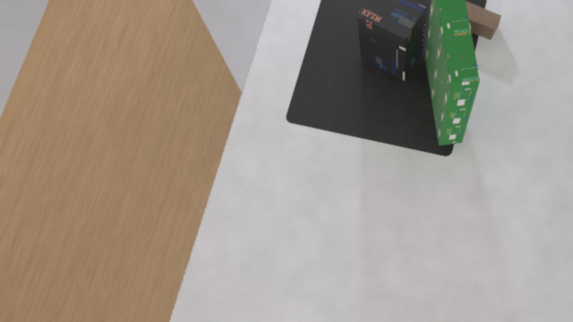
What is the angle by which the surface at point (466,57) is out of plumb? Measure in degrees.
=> Approx. 90 deg
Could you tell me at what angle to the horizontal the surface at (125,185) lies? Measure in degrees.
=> Approx. 90 deg
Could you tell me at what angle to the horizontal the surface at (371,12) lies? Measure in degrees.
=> Approx. 0 deg
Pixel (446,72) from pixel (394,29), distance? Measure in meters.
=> Approx. 0.136 m
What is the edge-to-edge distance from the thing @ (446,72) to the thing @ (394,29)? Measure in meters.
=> Approx. 0.010 m
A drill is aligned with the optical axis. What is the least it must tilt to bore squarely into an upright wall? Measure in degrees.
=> Approx. 70 deg
